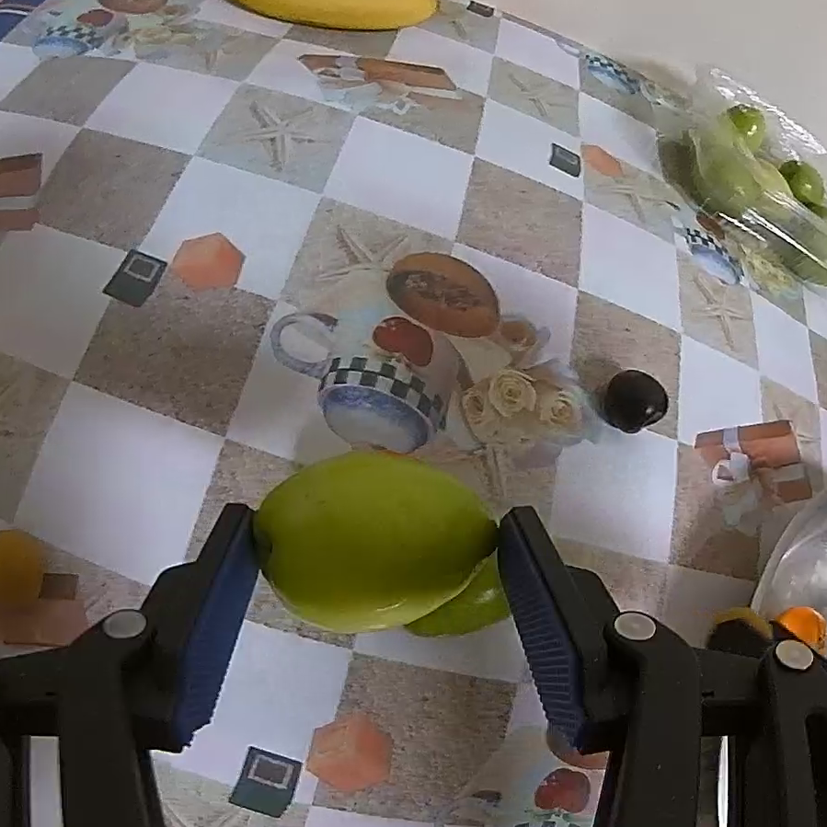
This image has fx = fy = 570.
### If the large green pear-shaped fruit @ (364, 539) is dragged toward the small yellow fruit @ (6, 560), which side of the large green pear-shaped fruit @ (364, 539) trails, left or right?
right

### At a constant speed, which of the large green pear-shaped fruit @ (364, 539) or the small yellow fruit @ (6, 560) would the camera reach later if heading straight for it?
the small yellow fruit

### If a torch held at the camera lights two identical objects, which ends up lit more weakly, the small yellow fruit @ (6, 560) or the large green pear-shaped fruit @ (364, 539)?
the small yellow fruit

### Using clock directions with 12 straight ahead, is the small yellow fruit @ (6, 560) nearer 9 o'clock or 3 o'clock for someone behind the camera facing the same way?
9 o'clock

